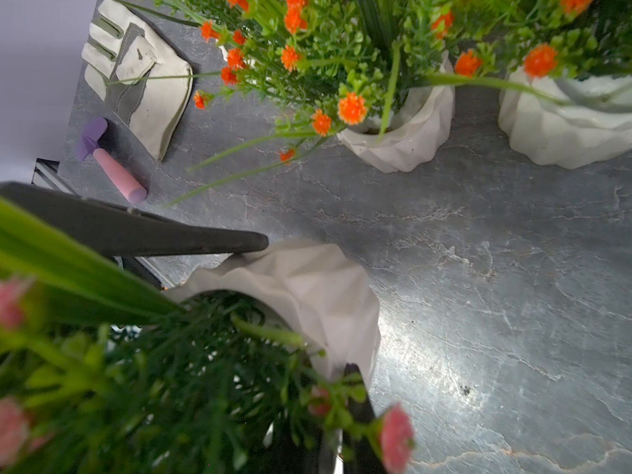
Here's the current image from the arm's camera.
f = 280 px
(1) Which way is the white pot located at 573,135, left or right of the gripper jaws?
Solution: My answer: right.
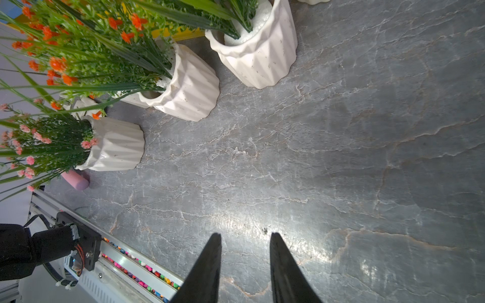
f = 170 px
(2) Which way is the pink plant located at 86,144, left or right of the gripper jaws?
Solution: My answer: left.
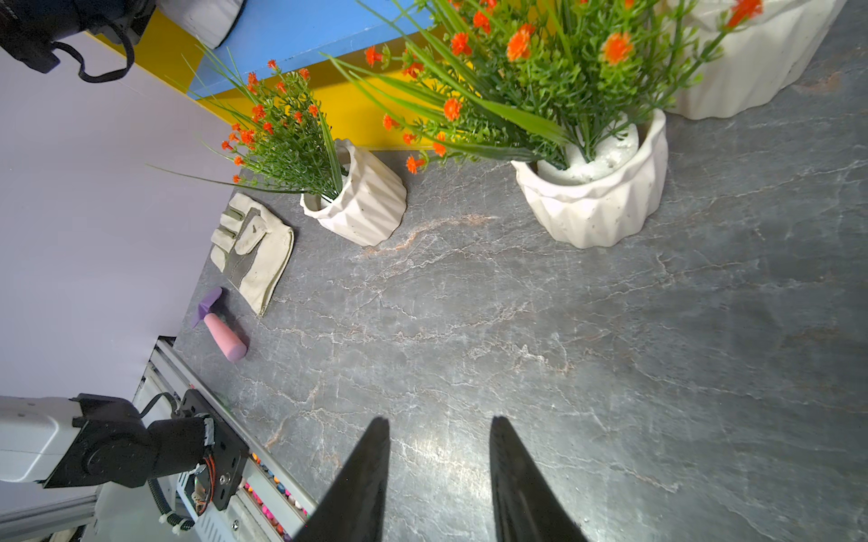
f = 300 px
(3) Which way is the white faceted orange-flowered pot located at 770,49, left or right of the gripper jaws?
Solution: My answer: right.
